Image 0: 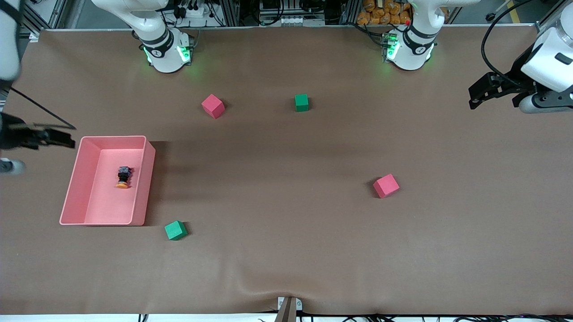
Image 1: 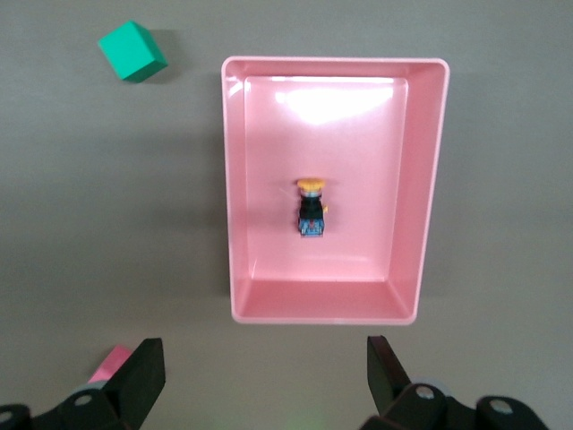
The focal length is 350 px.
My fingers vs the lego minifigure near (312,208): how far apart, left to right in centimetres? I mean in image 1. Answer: 4.6 centimeters right
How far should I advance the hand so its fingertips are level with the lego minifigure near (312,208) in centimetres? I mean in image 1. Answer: 32.5 centimeters
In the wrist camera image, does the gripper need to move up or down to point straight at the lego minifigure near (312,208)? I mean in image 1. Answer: Up
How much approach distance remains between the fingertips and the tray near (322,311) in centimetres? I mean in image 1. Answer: 30.1 centimeters
